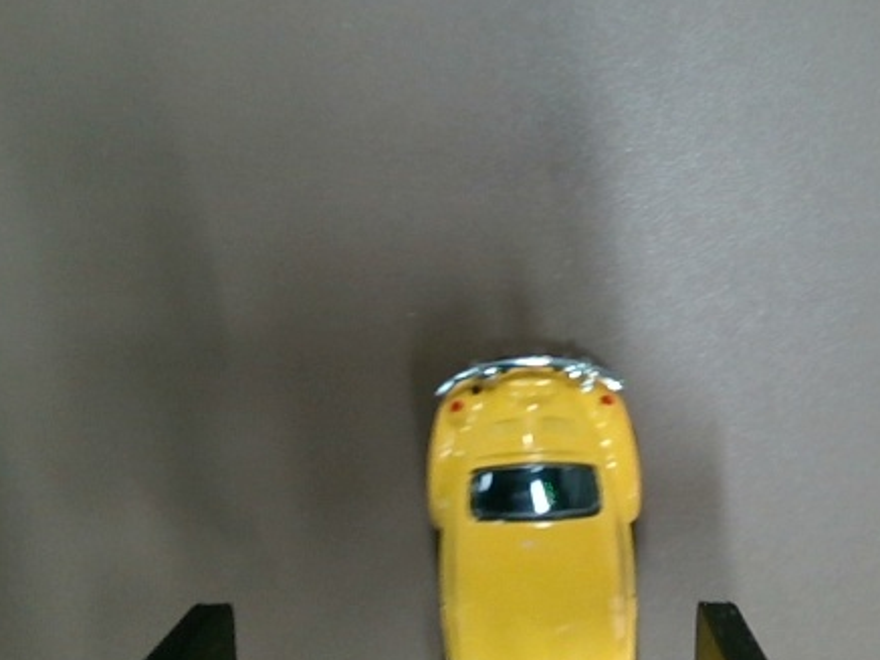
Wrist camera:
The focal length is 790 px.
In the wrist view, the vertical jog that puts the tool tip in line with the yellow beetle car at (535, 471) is 1.3 inches up.
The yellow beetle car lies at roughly 6.1 inches from the camera.
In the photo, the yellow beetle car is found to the right of the gripper.
